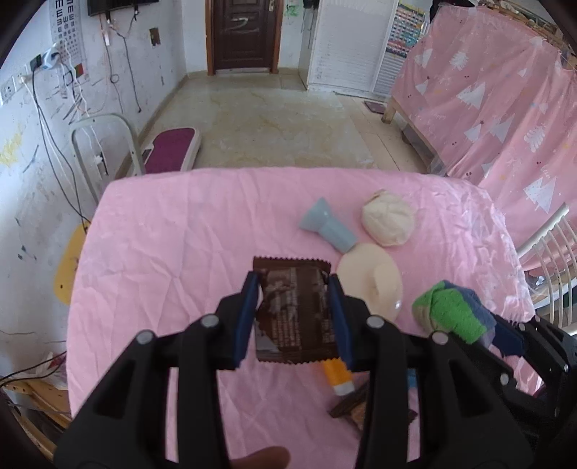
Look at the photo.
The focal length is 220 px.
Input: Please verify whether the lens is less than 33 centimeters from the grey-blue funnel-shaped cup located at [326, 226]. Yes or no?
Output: Yes
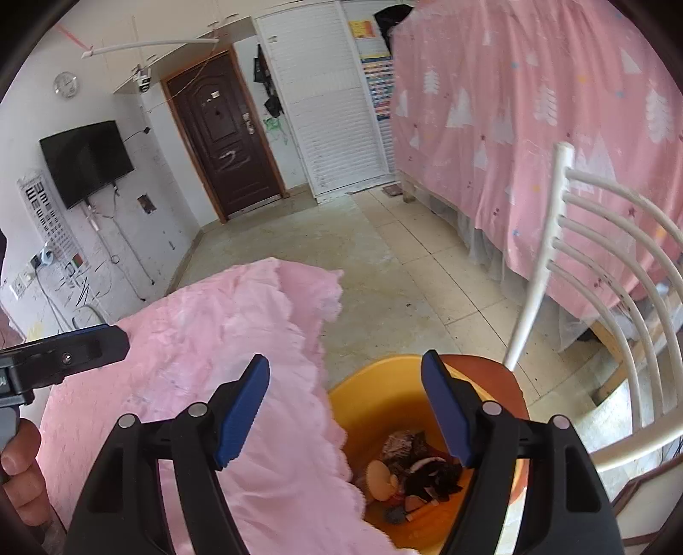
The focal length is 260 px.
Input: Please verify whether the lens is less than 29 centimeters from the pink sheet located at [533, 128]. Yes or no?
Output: No
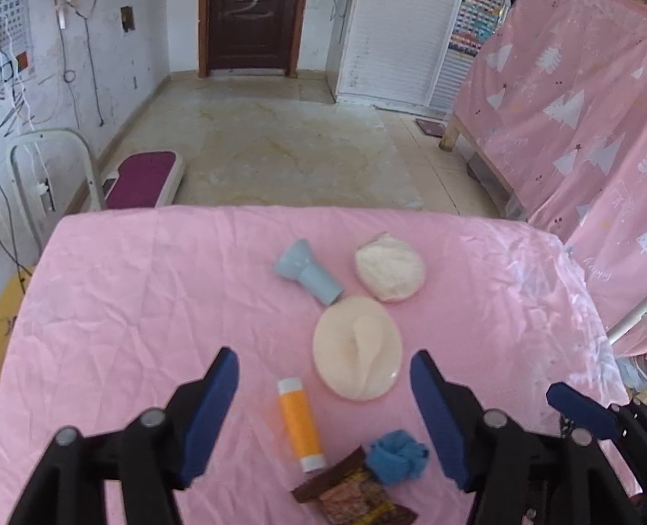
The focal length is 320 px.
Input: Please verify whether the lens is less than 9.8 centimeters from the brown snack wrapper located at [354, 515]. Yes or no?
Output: No
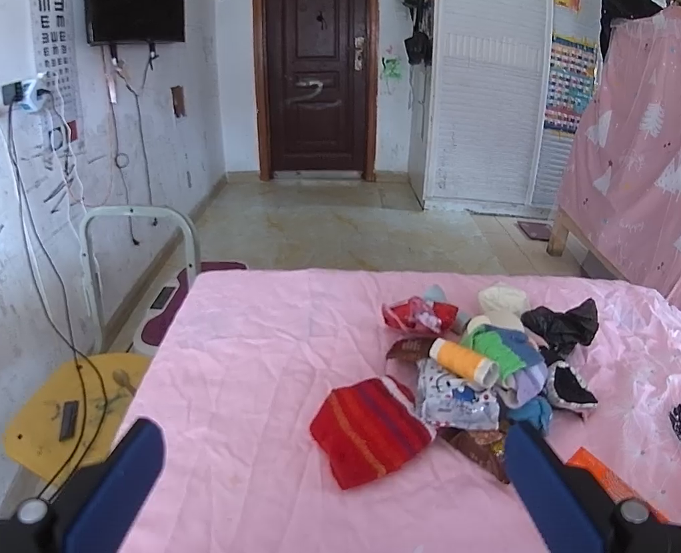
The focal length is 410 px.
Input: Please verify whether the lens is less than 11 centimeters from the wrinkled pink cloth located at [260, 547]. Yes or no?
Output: No
